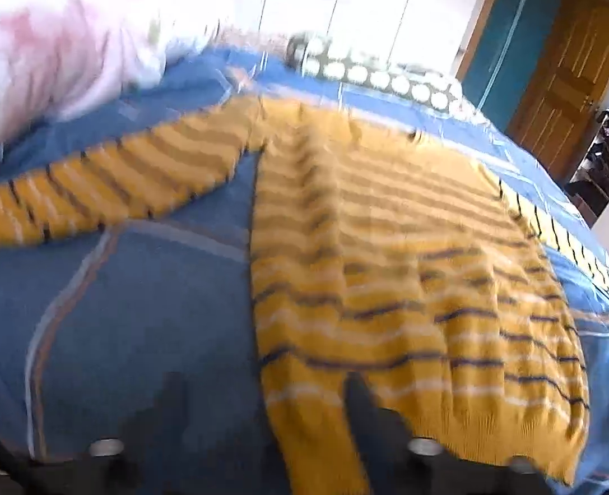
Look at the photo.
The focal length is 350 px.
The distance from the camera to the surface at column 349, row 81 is 71.1 cm.
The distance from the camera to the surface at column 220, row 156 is 32.2 cm.
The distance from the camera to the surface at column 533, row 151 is 280.0 cm.
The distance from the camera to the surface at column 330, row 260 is 24.4 cm.
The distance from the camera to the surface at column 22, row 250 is 16.5 cm.
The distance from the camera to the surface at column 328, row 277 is 23.0 cm.
